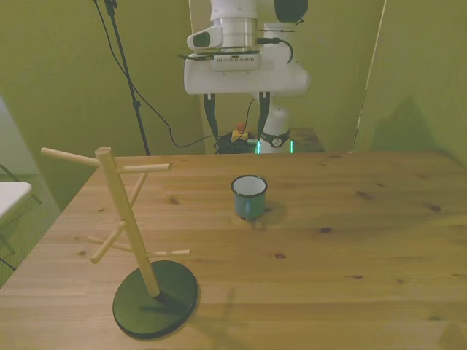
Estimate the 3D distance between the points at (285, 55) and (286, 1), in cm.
9.6
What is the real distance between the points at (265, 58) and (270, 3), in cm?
10.5
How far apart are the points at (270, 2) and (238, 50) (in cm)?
11.7
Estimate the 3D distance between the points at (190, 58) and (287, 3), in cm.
20.2
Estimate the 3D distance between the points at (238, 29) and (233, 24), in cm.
1.2
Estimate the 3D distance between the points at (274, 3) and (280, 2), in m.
0.01
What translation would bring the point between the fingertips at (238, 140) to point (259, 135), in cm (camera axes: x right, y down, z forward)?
4.1, -0.9, -1.5
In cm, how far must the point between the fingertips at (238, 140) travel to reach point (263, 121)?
6.5
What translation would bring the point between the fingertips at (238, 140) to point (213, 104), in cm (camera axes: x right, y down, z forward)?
-5.1, -6.5, -3.7
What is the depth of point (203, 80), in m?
0.54
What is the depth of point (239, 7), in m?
0.48
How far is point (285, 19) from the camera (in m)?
0.55
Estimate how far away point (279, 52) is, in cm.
52.1
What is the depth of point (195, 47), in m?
0.50
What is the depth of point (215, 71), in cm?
53.2
